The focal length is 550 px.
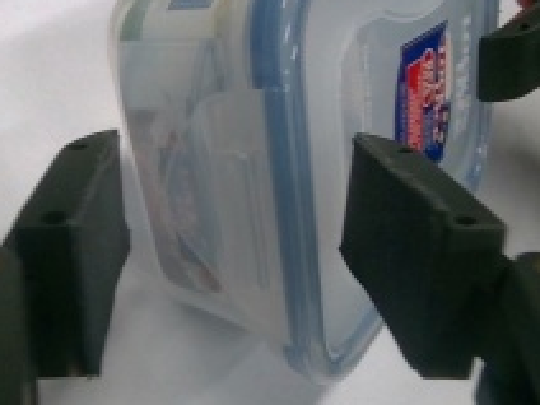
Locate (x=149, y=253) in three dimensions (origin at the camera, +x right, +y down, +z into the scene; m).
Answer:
(-0.032, 0.013, 0.144)

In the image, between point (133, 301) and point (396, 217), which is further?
point (133, 301)

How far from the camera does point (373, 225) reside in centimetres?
9.8

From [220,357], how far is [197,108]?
0.074m

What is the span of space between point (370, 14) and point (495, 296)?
0.189 feet

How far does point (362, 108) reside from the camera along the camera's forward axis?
4.54 inches

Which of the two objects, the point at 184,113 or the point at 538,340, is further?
the point at 184,113

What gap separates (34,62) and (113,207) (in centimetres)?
8.8

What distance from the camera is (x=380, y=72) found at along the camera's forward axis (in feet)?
0.390

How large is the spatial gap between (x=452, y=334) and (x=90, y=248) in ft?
0.177

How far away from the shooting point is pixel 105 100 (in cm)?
16.6

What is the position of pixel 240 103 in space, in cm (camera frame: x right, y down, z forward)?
(-0.5, -1.6, 9.0)

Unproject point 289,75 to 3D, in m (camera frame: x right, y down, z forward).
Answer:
(0.003, -0.020, 0.087)

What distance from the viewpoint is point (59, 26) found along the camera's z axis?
0.171 meters

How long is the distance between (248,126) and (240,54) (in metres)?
0.012

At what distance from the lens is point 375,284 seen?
0.317ft

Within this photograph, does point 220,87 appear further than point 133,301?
No

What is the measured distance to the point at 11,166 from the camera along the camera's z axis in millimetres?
137

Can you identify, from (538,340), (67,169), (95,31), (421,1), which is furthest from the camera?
(95,31)

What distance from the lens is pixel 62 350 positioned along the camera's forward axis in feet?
0.251

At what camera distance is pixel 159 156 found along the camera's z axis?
0.111 m

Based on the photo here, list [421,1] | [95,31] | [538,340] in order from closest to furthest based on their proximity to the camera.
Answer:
1. [538,340]
2. [421,1]
3. [95,31]

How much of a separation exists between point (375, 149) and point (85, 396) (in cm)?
8.2
